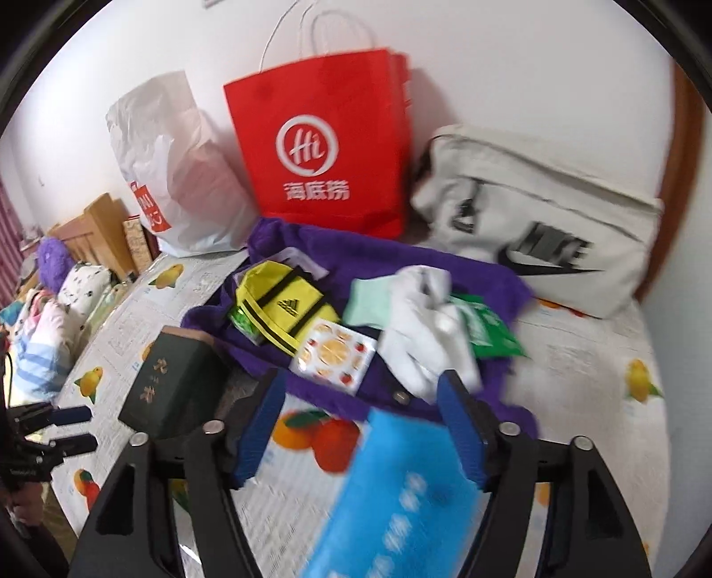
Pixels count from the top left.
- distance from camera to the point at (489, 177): 256 millimeters
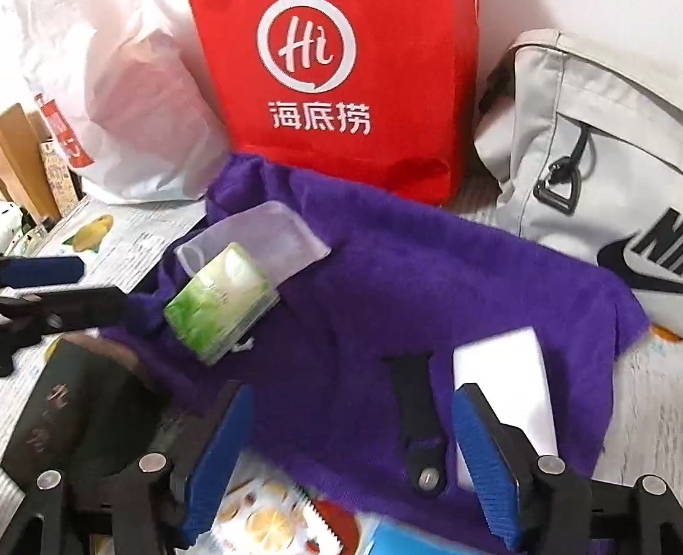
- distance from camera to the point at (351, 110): 280 millimeters
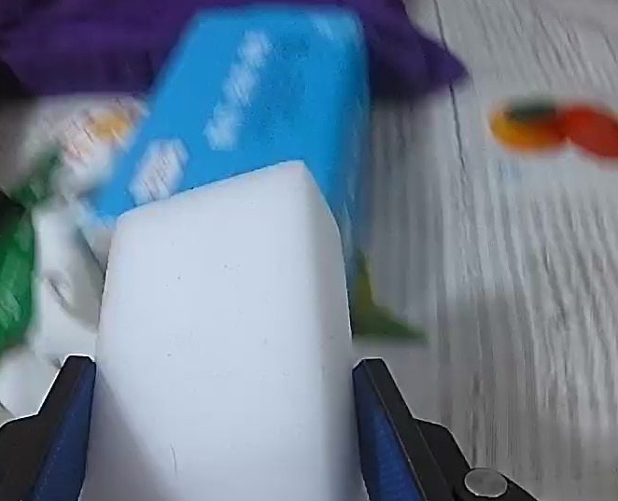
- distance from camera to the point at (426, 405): 192 millimeters
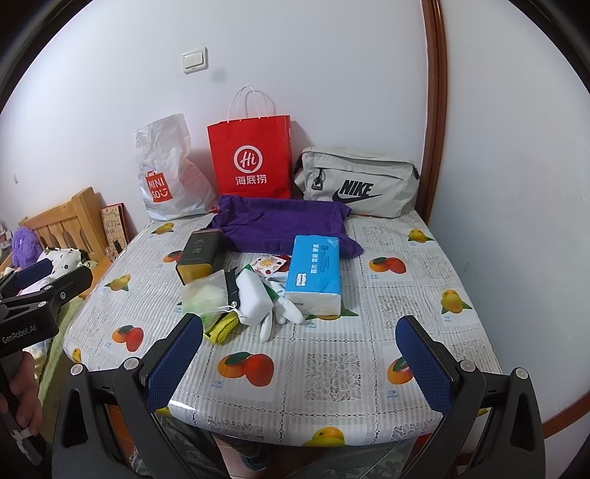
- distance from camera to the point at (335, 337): 331 millimeters
